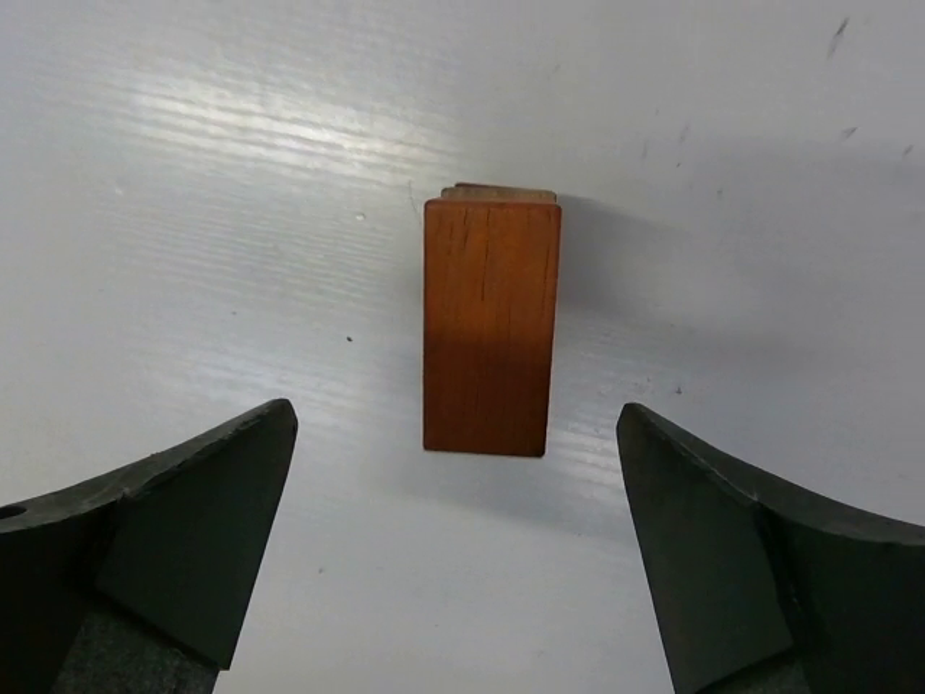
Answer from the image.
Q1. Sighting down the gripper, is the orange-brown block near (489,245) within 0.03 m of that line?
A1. no

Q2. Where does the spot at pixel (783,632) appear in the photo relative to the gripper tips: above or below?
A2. below

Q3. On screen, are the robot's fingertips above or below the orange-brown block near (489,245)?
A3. below

